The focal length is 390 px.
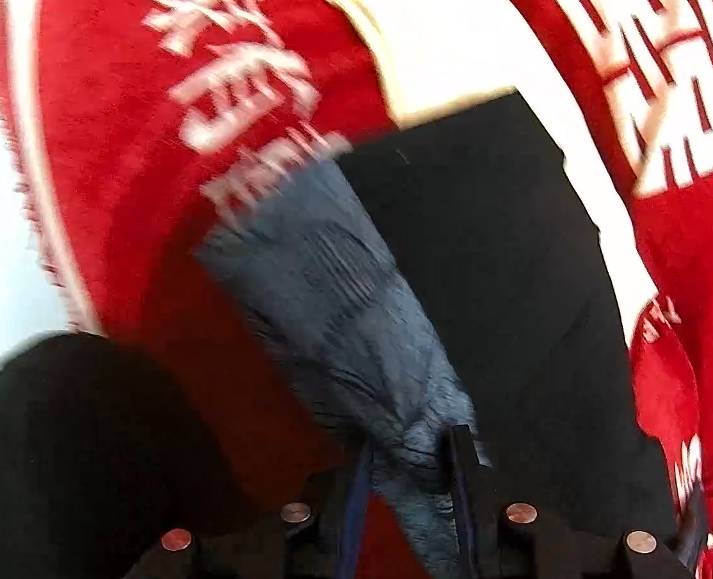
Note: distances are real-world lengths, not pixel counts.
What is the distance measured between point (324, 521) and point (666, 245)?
0.53m

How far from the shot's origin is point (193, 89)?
141 millimetres

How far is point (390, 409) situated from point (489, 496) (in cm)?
4.2

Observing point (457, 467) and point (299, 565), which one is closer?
point (299, 565)

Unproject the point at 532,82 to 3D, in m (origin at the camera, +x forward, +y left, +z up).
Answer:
(0.269, -0.135, 0.173)

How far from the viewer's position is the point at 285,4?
0.15m

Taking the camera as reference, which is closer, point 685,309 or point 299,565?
point 299,565

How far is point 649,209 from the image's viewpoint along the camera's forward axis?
1.289 feet

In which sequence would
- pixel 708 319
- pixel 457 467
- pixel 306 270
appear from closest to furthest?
1. pixel 457 467
2. pixel 306 270
3. pixel 708 319

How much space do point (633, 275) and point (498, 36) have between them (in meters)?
0.26

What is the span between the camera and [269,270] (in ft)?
0.39

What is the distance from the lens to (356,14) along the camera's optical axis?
0.17 meters

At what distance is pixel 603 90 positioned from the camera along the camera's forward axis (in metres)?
0.37

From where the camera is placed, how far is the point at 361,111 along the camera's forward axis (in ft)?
0.53

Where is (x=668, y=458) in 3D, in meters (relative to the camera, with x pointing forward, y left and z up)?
(0.307, -0.339, -0.180)

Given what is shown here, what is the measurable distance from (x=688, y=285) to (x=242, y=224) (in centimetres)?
54.2

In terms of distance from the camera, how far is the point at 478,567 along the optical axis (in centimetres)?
5.9

